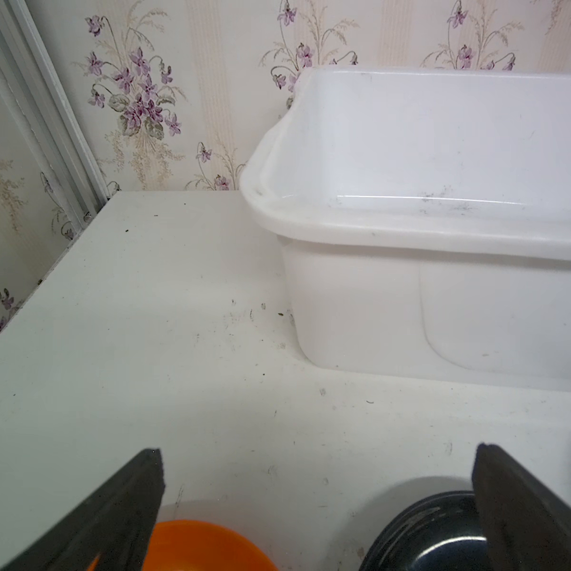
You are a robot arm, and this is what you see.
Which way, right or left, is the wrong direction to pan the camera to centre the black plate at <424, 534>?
left
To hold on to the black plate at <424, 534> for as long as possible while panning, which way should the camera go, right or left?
right
